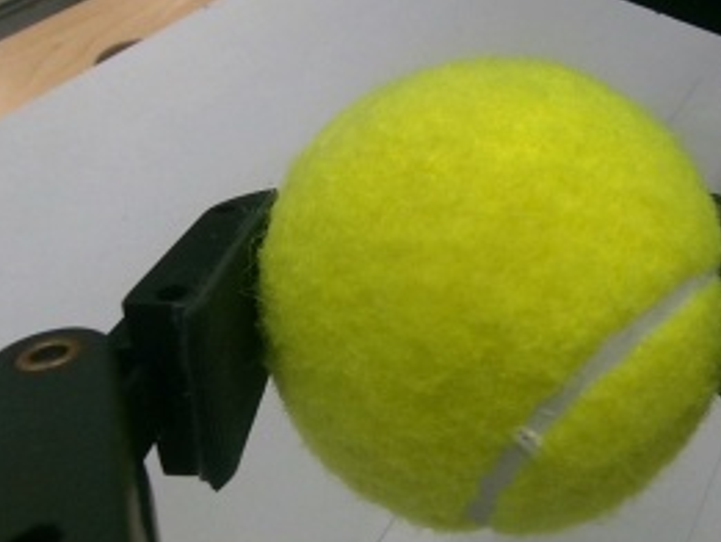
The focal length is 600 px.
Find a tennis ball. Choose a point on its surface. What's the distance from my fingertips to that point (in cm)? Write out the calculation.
Where the fingertips would meet: at (468, 258), depth ≈ 10.8 cm
Tennis ball: at (495, 305), depth ≈ 7.1 cm
Forward = object depth − fingertip depth = 7.1 − 10.8 = -3.7 cm
Right of the fingertips ≈ 0.2 cm
Down from the fingertips ≈ 0.7 cm
Straight-line distance = √(forward² + right² + down²) = √((-3.7)² + 0.2² + 0.7²) = 3.8 cm
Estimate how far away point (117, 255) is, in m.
0.27
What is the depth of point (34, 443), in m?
0.06
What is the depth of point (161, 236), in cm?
28.1
